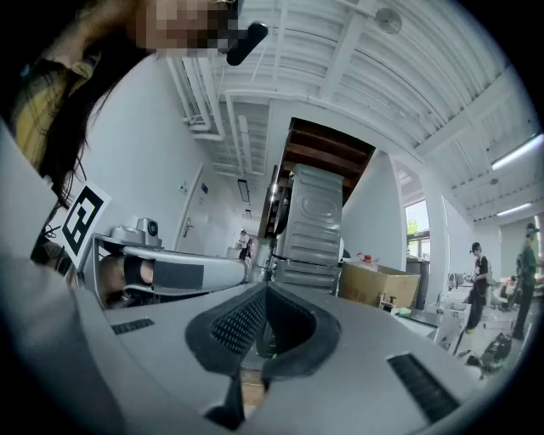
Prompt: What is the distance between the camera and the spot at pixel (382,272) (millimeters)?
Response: 933

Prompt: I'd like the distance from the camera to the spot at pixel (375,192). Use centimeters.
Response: 147.3

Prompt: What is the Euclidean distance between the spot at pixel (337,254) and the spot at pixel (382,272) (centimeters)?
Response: 56.3

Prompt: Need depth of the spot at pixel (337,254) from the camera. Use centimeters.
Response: 93.8

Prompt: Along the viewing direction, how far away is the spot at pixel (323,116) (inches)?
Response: 45.5

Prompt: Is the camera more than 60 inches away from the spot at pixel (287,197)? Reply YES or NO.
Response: NO

